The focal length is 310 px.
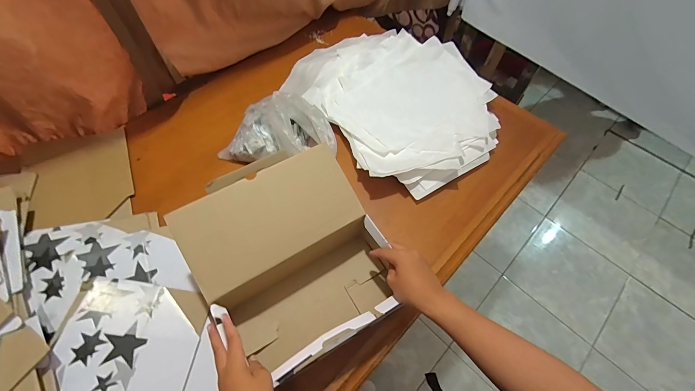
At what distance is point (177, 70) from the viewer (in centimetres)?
72.7

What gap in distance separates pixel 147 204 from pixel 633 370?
5.755 feet

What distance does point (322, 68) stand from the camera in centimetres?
79.4

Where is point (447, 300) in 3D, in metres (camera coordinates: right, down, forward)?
(0.137, 0.144, 0.417)

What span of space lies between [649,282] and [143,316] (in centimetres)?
187.3

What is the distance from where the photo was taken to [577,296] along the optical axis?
129.7 cm

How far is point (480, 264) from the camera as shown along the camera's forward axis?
1.367 m

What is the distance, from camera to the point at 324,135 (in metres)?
0.664

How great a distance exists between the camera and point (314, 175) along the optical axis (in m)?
0.508

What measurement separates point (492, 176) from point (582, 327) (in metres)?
1.024

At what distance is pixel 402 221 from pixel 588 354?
117.4 cm

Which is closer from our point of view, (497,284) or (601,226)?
(497,284)

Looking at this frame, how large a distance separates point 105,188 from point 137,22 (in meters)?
0.341

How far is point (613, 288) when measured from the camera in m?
1.323

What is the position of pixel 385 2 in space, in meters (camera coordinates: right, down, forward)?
(0.134, -0.680, 1.073)

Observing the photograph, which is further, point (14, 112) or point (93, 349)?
point (14, 112)

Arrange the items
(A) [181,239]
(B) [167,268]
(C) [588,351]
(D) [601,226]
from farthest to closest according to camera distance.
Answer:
1. (D) [601,226]
2. (C) [588,351]
3. (B) [167,268]
4. (A) [181,239]

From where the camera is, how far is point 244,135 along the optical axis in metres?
0.667

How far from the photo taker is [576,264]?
138.6 centimetres

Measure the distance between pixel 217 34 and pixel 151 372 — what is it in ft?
2.467

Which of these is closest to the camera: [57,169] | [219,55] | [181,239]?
[181,239]

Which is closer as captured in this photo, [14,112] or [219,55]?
[14,112]

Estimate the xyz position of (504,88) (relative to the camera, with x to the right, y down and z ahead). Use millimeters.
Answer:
(847, -577, 1647)
